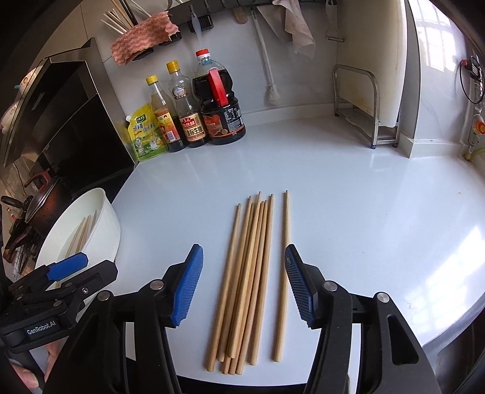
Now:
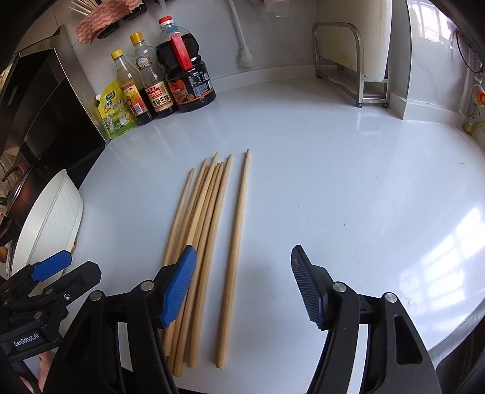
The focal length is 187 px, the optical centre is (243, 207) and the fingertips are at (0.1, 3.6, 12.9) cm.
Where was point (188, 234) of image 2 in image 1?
[246, 261]
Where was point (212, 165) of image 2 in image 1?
[258, 202]
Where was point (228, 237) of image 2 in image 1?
[279, 266]
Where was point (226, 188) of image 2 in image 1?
[273, 223]
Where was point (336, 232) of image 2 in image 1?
[355, 259]
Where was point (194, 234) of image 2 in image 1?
[251, 261]
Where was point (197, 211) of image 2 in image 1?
[252, 242]
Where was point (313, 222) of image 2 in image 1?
[339, 252]
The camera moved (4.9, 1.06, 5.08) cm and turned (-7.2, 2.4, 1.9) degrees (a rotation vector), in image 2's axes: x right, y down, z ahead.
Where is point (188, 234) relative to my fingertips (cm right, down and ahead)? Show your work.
Match in image 1: (246, 261)
Lens distortion: small
Without the rotation = (246, 261) rotated by (7.2, -2.4, -1.9) degrees = (240, 236)
Parallax in x = 240 − 188 = 52 px
Pixels from centre = 240 − 243 = -3 px
Depth = (focal length × move right − pixels from centre × move ahead) ÷ parallax = (187 × 4.9 − (-3) × 5.08) ÷ 52 = (916.3 − (-15.24)) ÷ 52 = 931.54 ÷ 52 = 17.9 cm
Right of the camera ≈ -5.5 cm
Down from the camera ≈ 2.7 cm
From the fingertips = (right, down, depth) − fingertips = (-5.5, 2.7, 17.9) − (0.1, 3.6, 12.9) = (-5.6, -0.9, 5.0) cm
Between the fingers? no
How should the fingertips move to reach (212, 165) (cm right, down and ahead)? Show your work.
Match in image 1: (258, 202)
Lens distortion: small
Without the rotation = (258, 202) rotated by (7.2, -2.4, -1.9) degrees = (250, 178)
Parallax in x = 250 − 212 = 38 px
Pixels from centre = 250 − 243 = 7 px
Depth = (focal length × move right − pixels from centre × move ahead) ÷ parallax = (187 × 4.9 − 7 × 5.08) ÷ 38 = (916.3 − 35.56) ÷ 38 = 880.74 ÷ 38 = 23.2 cm
Right of the camera ≈ -4.0 cm
Down from the camera ≈ -5.3 cm
From the fingertips = (right, down, depth) − fingertips = (-4.0, -5.3, 23.2) − (0.1, 3.6, 12.9) = (-4.1, -8.9, 10.3) cm
Between the fingers? no
